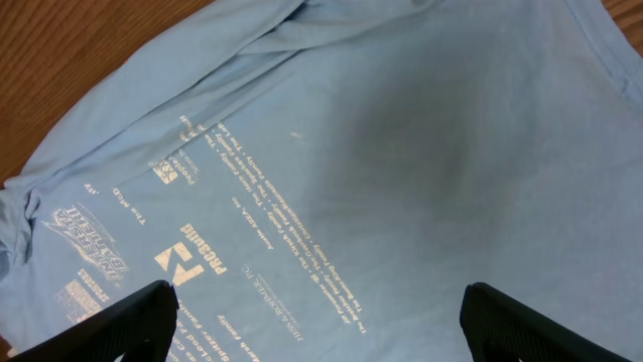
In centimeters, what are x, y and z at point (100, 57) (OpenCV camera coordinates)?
(-18.9, -10.5, 27.4)

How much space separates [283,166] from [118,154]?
0.162 m

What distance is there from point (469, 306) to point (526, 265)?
0.189 m

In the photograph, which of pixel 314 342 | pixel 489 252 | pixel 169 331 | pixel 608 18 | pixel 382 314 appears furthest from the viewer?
pixel 314 342

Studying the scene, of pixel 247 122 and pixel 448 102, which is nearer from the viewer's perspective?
pixel 448 102

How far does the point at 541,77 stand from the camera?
0.206 m

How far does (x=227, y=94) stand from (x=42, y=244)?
0.956ft

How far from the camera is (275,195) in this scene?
274 millimetres

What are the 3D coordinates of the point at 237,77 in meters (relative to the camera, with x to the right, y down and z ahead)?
(-0.065, -0.080, 0.252)

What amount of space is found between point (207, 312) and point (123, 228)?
0.389 feet

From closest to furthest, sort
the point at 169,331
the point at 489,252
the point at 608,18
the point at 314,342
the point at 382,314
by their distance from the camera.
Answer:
the point at 169,331 < the point at 608,18 < the point at 489,252 < the point at 382,314 < the point at 314,342

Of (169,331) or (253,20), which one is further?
(253,20)

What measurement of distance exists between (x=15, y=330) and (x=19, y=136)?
0.269 m

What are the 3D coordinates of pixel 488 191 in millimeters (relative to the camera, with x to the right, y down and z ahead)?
(119, 7, 234)

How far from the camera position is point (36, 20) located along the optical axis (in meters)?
0.277

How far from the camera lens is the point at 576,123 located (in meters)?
0.209

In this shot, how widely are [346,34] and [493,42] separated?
0.311 ft

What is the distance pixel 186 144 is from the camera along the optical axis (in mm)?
279

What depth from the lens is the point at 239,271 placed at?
12.03 inches

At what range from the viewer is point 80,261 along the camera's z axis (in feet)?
1.154

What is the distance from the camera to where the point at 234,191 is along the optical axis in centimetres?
28.2

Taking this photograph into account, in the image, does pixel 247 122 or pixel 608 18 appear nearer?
pixel 608 18

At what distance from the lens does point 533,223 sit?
0.233m
